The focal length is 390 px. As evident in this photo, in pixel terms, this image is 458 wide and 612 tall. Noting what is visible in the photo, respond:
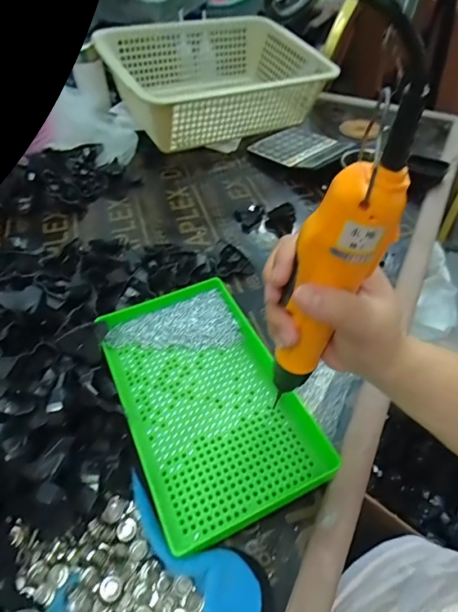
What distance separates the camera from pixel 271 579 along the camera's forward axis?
0.301 meters

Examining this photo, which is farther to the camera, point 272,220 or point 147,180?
point 147,180

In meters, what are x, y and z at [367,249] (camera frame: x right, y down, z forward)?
(0.070, -0.028, 0.198)

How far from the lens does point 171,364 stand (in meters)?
0.415

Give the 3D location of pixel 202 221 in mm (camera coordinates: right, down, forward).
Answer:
(-40, -127, 592)

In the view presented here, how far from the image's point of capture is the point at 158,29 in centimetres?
75.3

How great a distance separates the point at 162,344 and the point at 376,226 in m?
0.290

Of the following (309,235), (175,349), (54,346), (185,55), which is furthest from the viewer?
(185,55)

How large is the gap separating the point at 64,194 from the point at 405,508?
0.938 m

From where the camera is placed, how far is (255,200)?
2.051 feet

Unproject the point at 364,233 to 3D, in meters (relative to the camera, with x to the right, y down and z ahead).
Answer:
(0.065, -0.035, 0.190)

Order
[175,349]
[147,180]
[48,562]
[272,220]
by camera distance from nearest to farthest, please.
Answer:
[48,562] < [175,349] < [272,220] < [147,180]

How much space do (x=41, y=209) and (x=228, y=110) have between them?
340 mm

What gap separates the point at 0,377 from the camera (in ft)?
1.058

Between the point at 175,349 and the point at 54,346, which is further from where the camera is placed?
the point at 175,349

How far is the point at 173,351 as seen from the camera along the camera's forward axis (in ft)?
1.387

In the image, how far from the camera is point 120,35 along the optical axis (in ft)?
2.352

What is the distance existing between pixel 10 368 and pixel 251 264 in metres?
0.301

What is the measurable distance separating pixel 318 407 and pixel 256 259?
0.211 meters

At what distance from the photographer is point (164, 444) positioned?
359 mm

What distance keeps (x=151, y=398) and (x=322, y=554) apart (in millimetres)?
199

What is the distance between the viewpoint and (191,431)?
366mm

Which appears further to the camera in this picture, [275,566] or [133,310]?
[133,310]
